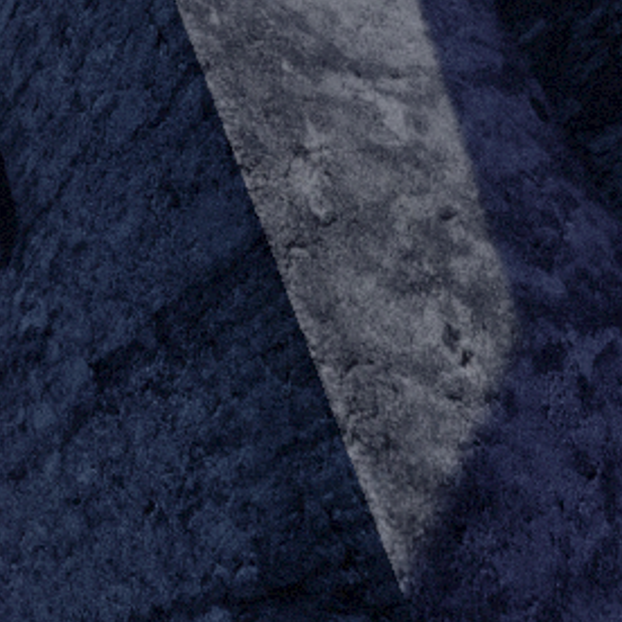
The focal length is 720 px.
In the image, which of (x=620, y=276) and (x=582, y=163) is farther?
(x=582, y=163)

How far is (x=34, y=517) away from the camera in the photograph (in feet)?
11.9

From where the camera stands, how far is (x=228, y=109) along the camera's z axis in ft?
7.58

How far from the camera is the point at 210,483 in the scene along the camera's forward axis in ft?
8.31

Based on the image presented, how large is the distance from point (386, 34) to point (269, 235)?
1.49 meters

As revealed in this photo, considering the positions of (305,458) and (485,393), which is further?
(485,393)

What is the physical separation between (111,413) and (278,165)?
1.26 meters

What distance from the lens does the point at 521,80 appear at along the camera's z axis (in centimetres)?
385

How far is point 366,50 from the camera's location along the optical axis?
298cm

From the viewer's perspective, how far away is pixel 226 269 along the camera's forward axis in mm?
2337

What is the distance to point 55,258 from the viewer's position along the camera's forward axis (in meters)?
3.23

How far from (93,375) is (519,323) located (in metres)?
1.71

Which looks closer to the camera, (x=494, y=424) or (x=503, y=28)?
(x=494, y=424)

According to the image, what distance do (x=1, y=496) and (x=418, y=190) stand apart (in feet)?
8.54

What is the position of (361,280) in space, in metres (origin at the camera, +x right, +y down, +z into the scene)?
(0.17, -0.11, 2.35)

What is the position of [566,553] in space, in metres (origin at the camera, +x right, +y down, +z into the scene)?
(0.83, 0.75, 2.38)

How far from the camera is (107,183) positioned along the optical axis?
284cm

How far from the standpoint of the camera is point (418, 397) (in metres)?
2.27

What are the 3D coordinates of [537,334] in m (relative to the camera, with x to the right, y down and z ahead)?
(0.90, 0.08, 2.82)

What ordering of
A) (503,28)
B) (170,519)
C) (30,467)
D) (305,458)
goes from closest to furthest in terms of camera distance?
1. (305,458)
2. (170,519)
3. (30,467)
4. (503,28)

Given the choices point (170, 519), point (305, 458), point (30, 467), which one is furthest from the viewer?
point (30, 467)

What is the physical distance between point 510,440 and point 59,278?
1.98 meters

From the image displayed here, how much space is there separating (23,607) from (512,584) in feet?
8.40
